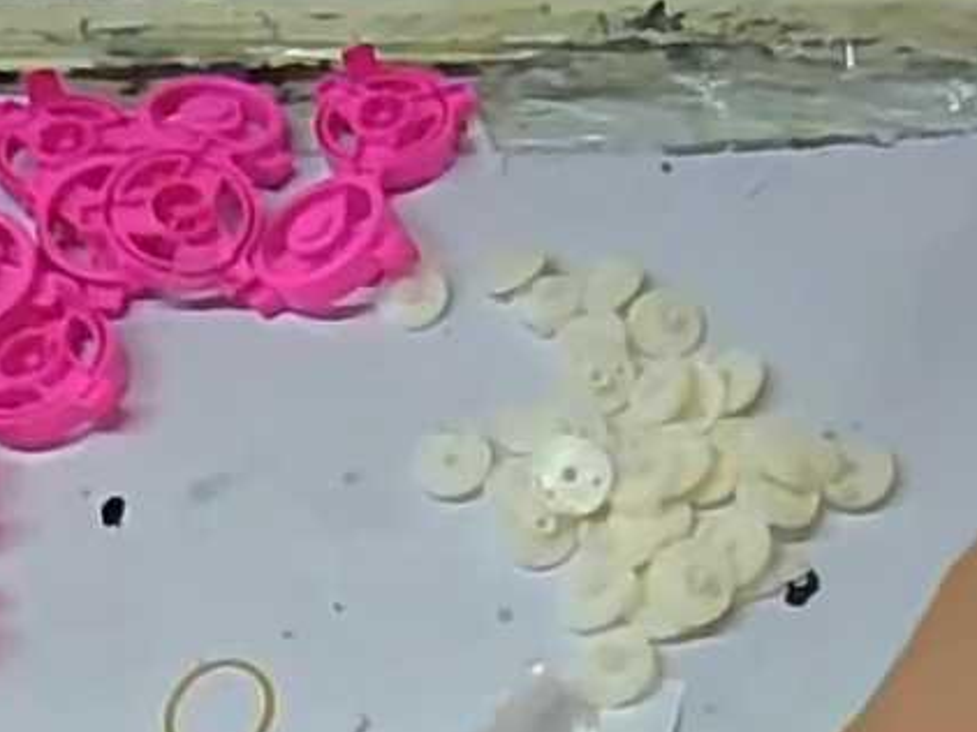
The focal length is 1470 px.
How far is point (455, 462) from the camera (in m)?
0.430
